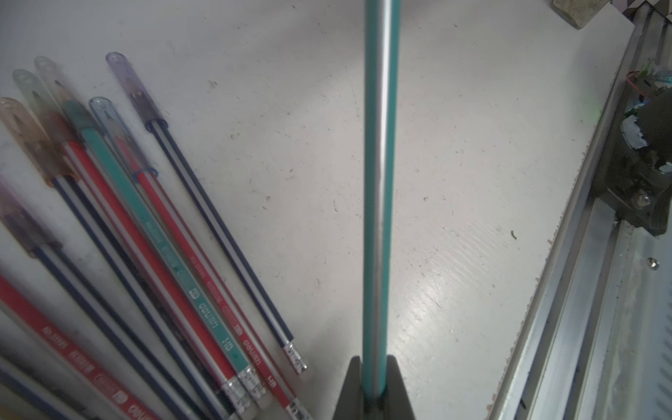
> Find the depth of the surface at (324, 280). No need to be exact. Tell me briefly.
5 inches from the camera.
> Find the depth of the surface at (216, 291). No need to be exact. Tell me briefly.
5 inches from the camera.
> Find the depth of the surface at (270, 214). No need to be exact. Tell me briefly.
6 inches from the camera.
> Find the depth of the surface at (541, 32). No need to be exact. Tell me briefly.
11 inches from the camera.
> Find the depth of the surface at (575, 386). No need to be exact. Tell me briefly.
5 inches from the camera.
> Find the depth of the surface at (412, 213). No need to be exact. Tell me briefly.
6 inches from the camera.
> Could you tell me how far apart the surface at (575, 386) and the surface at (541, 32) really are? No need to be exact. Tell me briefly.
Straight line: 13 inches.
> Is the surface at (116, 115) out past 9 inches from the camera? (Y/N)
N
